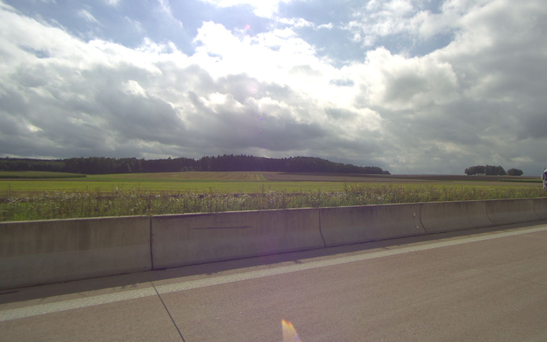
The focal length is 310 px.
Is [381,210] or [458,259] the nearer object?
[458,259]

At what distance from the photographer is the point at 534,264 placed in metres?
5.42

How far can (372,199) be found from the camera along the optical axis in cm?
839

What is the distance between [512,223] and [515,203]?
7.12ft

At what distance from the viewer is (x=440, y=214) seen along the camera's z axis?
361 inches

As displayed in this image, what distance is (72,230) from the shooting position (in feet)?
14.6

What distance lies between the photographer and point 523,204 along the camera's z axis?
39.2 feet

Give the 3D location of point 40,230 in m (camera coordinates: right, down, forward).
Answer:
(-3.23, 0.80, 4.26)

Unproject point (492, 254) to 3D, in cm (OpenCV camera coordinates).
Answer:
(422, 155, 605)

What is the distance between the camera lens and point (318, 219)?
22.3 feet

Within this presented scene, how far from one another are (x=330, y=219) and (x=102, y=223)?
4.53 meters

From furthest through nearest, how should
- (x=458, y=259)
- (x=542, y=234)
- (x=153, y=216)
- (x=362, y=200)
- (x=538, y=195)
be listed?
(x=538, y=195) → (x=542, y=234) → (x=362, y=200) → (x=458, y=259) → (x=153, y=216)

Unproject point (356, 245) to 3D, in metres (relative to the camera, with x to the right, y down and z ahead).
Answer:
(1.76, 1.51, 6.61)

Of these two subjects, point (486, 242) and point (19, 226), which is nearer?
point (19, 226)

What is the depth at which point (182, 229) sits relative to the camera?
528 cm

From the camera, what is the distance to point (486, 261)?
557 cm

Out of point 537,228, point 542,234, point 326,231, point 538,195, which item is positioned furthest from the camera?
point 538,195

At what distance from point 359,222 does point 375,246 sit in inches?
37.9

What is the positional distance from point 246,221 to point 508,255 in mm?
5142

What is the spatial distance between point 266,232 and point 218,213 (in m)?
1.06

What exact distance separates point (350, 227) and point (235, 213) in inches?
116

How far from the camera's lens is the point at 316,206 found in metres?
6.87
